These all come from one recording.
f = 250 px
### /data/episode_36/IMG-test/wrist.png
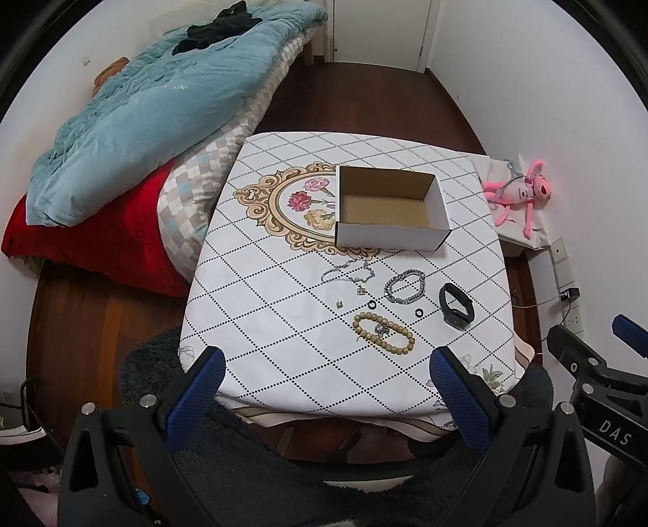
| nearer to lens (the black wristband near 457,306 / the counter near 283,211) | the black wristband |
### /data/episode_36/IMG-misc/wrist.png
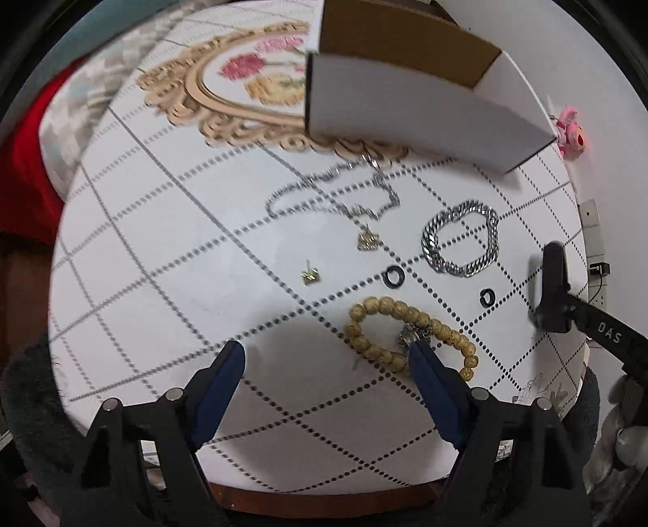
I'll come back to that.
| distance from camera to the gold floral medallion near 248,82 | 6.2 inches |
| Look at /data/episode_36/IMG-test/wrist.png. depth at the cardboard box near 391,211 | 17.2 inches |
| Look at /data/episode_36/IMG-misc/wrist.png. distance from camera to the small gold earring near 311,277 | 5.6 inches |
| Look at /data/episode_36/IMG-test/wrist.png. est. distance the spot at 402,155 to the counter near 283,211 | 12.1 inches |
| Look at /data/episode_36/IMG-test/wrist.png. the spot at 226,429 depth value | 10.7 inches |
